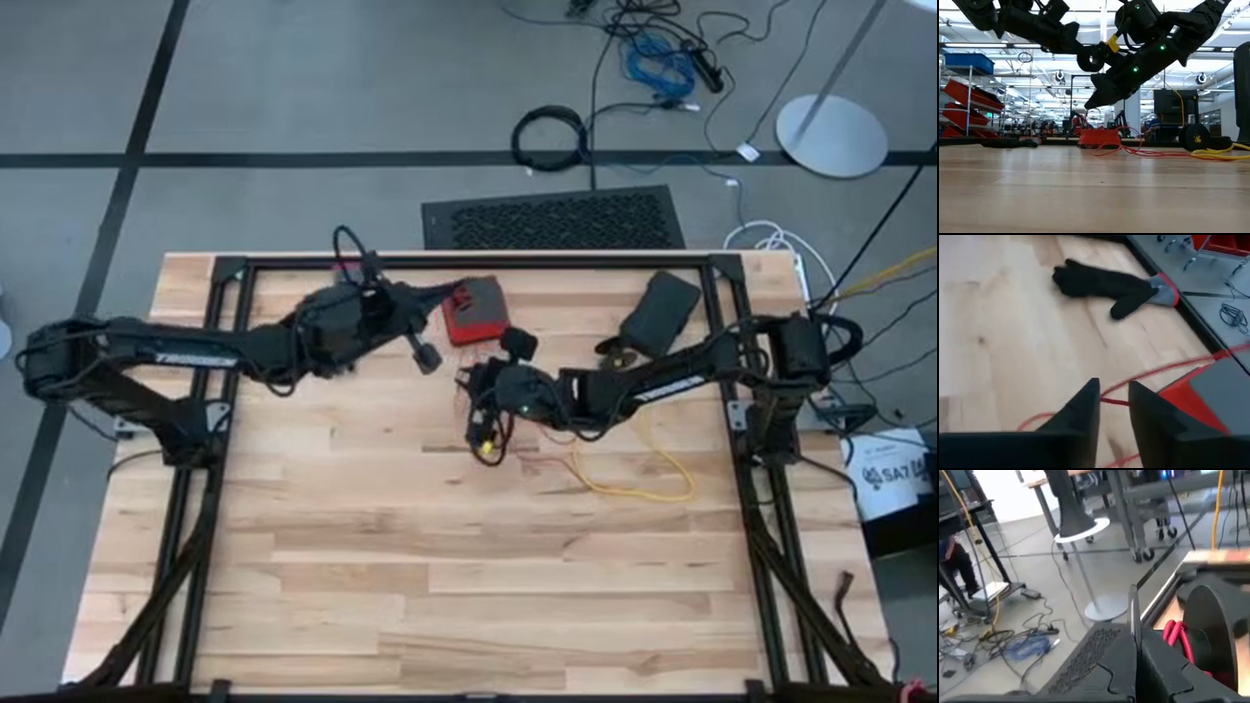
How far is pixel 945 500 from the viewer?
7.508 feet

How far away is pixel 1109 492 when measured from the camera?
3.324m

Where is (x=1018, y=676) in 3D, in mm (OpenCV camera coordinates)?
(-478, 572, 1753)

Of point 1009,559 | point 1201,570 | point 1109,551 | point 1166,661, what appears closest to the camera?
point 1166,661

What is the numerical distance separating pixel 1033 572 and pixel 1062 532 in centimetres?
173.6

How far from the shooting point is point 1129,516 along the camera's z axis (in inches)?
99.22

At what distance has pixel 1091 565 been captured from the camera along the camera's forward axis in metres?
2.996

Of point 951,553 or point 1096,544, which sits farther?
point 1096,544

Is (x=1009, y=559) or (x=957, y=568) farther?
(x=1009, y=559)

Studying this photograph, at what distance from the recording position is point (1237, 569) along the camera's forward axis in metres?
0.573

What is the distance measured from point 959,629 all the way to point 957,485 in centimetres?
129.2

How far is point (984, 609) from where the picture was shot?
264.8 centimetres

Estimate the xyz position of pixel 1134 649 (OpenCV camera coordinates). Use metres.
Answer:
(0.012, 0.019, 0.083)

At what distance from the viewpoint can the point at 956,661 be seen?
218.1 cm

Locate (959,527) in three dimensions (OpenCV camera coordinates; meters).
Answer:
(-1.151, -0.503, 2.427)

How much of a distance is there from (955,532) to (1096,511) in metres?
1.711

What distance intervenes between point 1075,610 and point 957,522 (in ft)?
4.153

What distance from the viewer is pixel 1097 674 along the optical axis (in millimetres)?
66

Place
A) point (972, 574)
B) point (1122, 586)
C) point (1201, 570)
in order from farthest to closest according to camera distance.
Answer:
point (972, 574)
point (1122, 586)
point (1201, 570)

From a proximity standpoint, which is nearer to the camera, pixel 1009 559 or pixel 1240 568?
pixel 1240 568

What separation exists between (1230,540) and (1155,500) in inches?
32.53

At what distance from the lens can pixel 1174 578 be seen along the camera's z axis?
0.618 m

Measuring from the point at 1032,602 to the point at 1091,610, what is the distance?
793 mm
